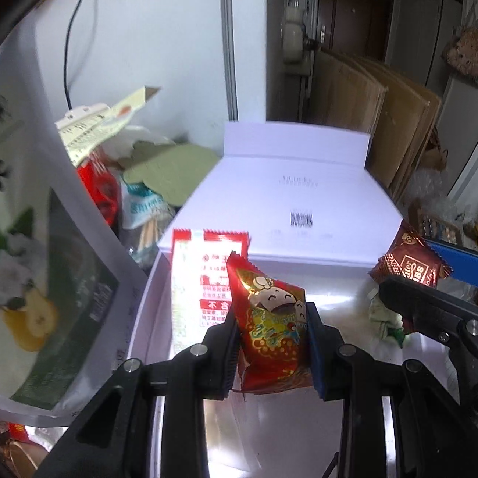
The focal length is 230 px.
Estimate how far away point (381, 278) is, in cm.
10.3
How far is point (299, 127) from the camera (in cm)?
29.0
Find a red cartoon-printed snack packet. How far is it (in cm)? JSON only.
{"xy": [268, 307], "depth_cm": 9.2}
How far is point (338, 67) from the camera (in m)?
0.375
